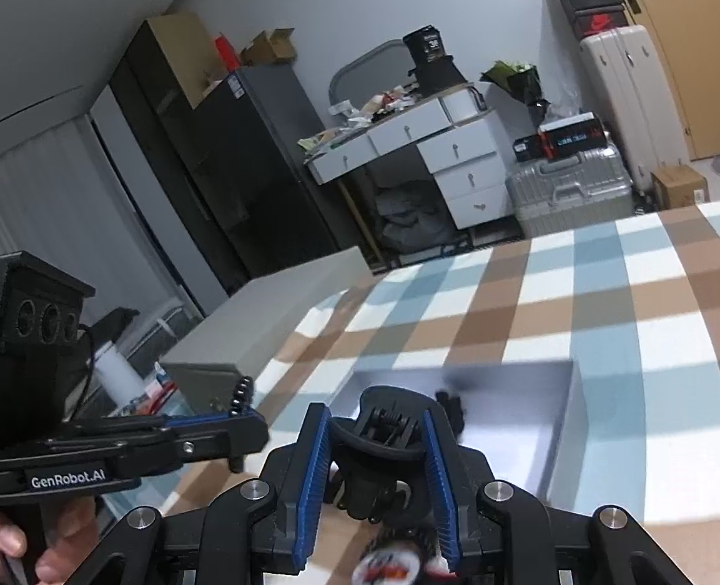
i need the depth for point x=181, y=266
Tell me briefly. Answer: Around 3.12m.
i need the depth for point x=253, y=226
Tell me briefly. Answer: Around 2.46m.
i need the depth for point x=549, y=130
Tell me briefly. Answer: Around 1.17m.
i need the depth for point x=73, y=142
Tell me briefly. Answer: Around 2.66m.
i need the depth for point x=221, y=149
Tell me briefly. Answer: Around 2.19m.
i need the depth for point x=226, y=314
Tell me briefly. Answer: Around 0.85m.
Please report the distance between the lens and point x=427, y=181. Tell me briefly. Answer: Around 2.06m.
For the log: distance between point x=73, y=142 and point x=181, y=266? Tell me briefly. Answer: Roughly 1.70m in a straight line.
